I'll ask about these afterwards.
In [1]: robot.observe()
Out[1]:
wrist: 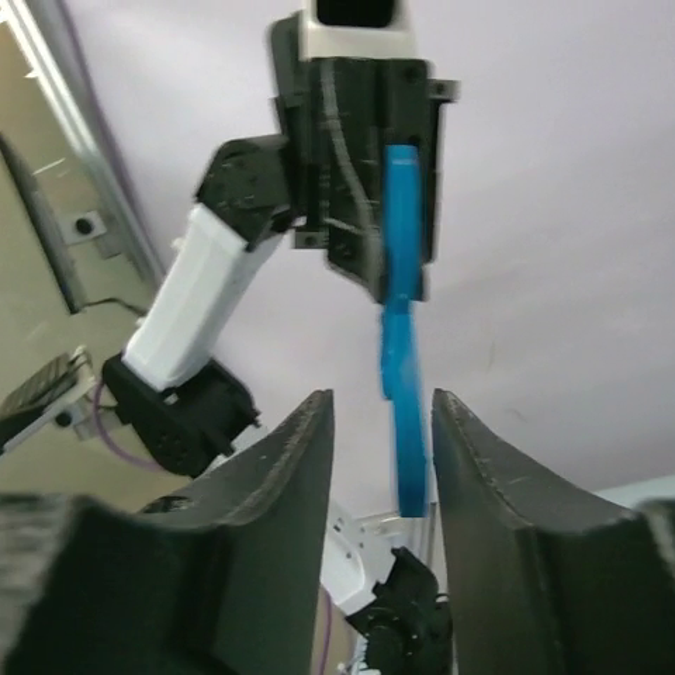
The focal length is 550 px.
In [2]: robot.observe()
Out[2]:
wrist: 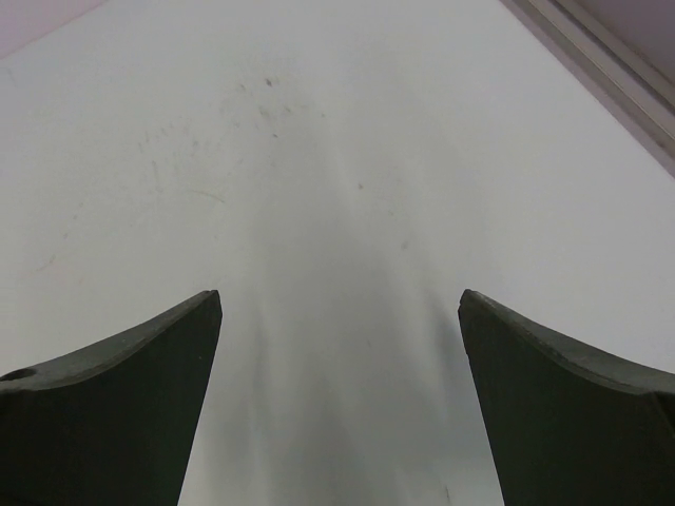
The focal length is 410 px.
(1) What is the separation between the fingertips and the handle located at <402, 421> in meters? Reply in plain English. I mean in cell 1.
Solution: Distance from the fingertips to the handle located at <402, 421>: 0.018 m.
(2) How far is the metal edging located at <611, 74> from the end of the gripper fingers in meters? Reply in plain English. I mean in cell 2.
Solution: The metal edging located at <611, 74> sits 0.224 m from the gripper's fingertips.
